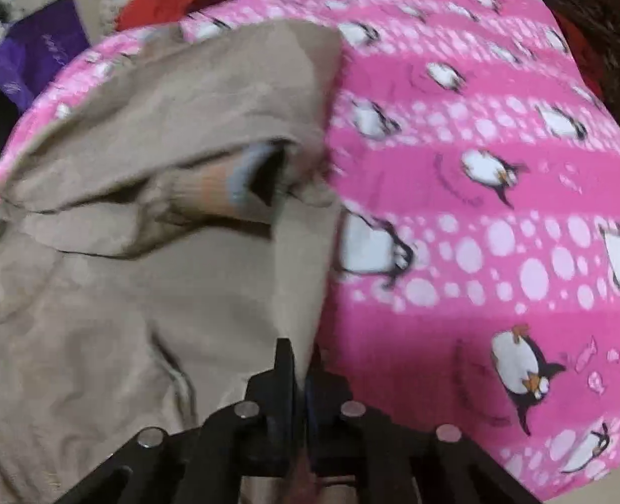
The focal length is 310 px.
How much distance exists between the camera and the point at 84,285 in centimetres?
17.0

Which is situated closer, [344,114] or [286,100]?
[286,100]

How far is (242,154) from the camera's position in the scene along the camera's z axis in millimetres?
157

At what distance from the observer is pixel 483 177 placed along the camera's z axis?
18.9 cm

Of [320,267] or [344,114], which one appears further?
[344,114]

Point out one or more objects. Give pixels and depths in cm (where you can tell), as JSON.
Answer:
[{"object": "jacket", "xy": [104, 287], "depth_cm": 16.6}, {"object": "blanket", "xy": [506, 206], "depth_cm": 17.1}, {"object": "purple bag", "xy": [35, 51]}]

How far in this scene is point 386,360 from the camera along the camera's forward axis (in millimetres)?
143

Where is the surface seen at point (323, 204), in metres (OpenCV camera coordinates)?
(0.007, -0.026, 0.169)

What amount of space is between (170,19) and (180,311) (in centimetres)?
94.2

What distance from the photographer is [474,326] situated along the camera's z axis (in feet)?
0.469

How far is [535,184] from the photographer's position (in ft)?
0.559

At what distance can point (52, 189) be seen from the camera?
0.662ft

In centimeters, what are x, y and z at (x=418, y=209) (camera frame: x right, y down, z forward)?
(7.0, -2.8, 18.8)

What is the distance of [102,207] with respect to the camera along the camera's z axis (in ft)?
0.599

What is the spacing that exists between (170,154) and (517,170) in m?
0.237

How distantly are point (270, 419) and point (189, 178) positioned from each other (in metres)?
0.134

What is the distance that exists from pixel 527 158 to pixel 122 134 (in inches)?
12.48

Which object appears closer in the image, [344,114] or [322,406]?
[322,406]
